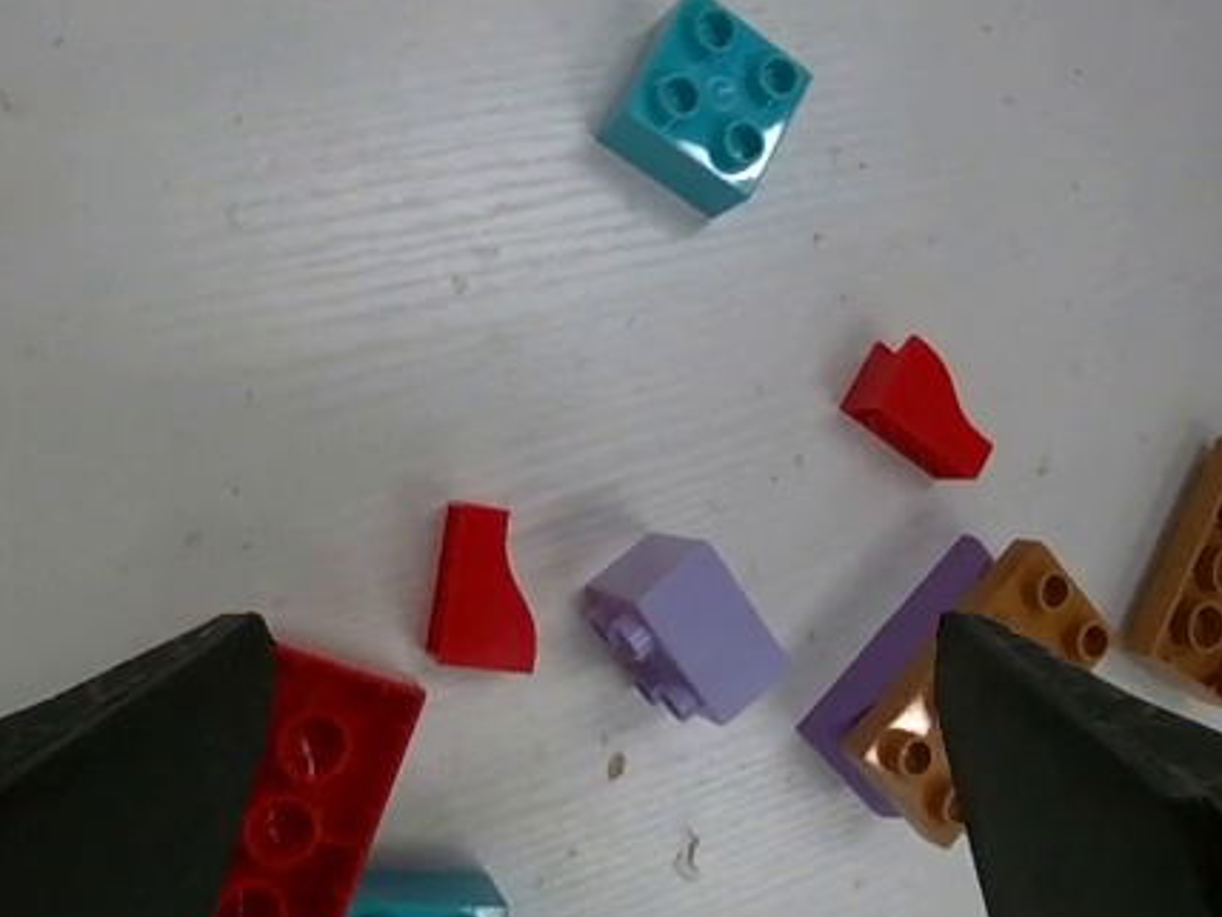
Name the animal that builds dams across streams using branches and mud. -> The beaver
Tell me: the lilac brick at (695, 624) or the purple plate at (892, 664), which is nearer the camera? Reply in plain English. -> The nearer one is the lilac brick.
check: width of the teal square at (706, 95) < 6 cm? Return a boolean. -> true
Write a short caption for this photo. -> Toy building bricks scattered on a pale surface
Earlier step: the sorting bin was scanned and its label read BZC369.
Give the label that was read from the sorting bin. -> BZC369
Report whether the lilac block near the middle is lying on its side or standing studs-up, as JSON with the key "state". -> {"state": "on its side"}
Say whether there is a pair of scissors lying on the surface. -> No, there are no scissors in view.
Estimate the distance between the camera and the red brick at (326, 818). [cm] Reply in plain English. -> 20 cm.
